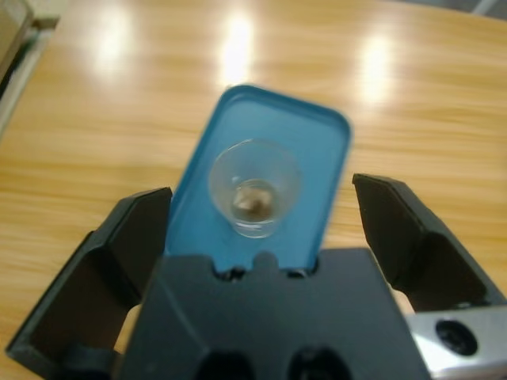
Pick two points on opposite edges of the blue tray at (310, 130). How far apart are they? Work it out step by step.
True span ~ 16.7 cm
Edges: (188, 164), (331, 206)
Span in pixels = sqrt((331 - 188)**2 + (206 - 164)**2) = 149 px
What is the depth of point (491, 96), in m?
0.31
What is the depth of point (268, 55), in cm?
32.3
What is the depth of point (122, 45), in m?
0.33
